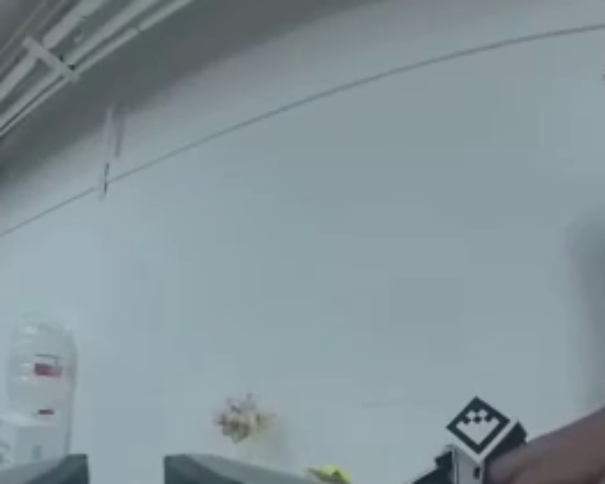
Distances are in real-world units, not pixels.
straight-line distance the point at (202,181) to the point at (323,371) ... 92cm
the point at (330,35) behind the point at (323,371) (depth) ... 50cm
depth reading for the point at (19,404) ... 109cm
